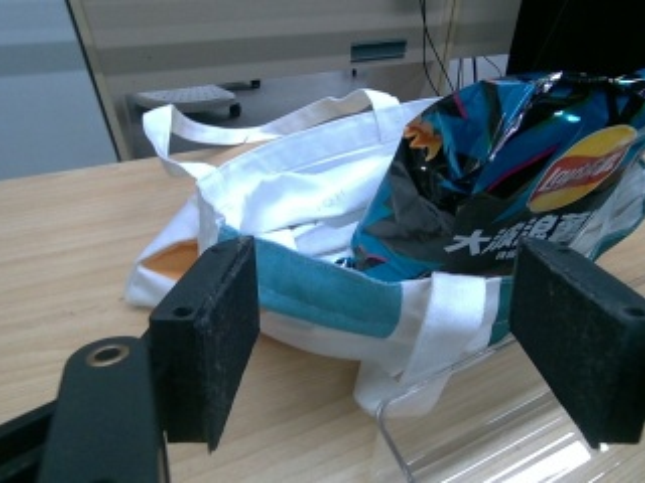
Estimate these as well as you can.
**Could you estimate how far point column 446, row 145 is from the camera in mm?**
roughly 215 millimeters

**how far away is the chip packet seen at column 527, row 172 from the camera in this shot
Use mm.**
roughly 196 millimeters

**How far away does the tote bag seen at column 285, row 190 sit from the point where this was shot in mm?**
roughly 362 millimeters

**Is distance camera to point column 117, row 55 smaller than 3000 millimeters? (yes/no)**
yes

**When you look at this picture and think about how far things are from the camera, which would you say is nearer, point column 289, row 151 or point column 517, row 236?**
point column 517, row 236

